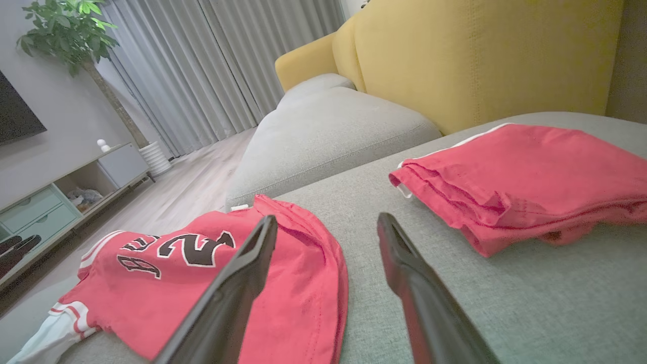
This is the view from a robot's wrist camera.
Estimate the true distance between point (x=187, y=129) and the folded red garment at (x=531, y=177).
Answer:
4.04 m
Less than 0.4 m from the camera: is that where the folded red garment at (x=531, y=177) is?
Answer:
Yep
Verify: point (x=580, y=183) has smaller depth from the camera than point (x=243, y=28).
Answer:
Yep
